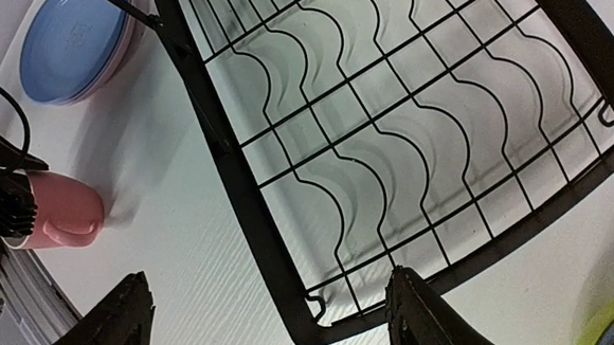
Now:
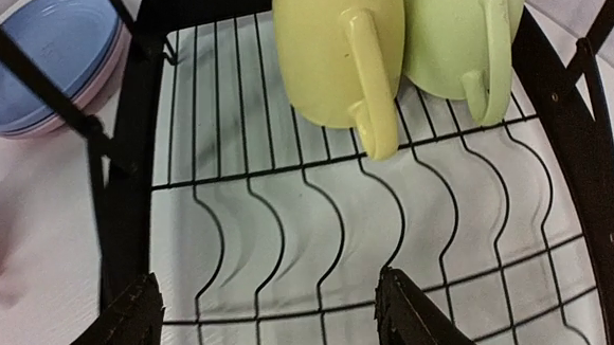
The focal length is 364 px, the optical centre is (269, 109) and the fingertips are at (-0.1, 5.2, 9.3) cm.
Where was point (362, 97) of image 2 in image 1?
out of view
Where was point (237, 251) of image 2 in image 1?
[277, 71]
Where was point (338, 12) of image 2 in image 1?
out of view
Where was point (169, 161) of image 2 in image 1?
[208, 42]
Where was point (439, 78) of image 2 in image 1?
out of view
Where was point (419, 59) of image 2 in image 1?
out of view
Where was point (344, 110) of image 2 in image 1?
out of view
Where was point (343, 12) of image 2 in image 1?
out of view
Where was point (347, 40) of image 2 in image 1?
out of view
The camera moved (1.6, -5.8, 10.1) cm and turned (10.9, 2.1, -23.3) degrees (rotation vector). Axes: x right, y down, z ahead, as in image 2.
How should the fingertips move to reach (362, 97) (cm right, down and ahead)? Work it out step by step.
Match in image 1: out of view, so can't triangulate
Depth: about 19.9 cm
Right of the camera = (x - centre x) * depth / focal length = (362 - 269) * 19.9 / 364 = 5.1 cm
Down from the camera = (y - centre y) * depth / focal length = (97 - 109) * 19.9 / 364 = -0.7 cm
Offset = (right, down, depth) - fingertips = (5.1, -0.7, 19.9) - (-0.1, 5.2, 9.3) = (5.2, -5.9, 10.6) cm
Would closing now pinch that exact spot? no
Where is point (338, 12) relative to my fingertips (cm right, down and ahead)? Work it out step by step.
Match in image 1: out of view, so can't triangulate
Depth: about 15.8 cm
Right of the camera: about 3.1 cm
Down from the camera: about -4.4 cm
Offset = (right, down, depth) - fingertips = (3.1, -4.4, 15.8) - (-0.1, 5.2, 9.3) = (3.2, -9.6, 6.5) cm
Would closing now pinch that exact spot? no
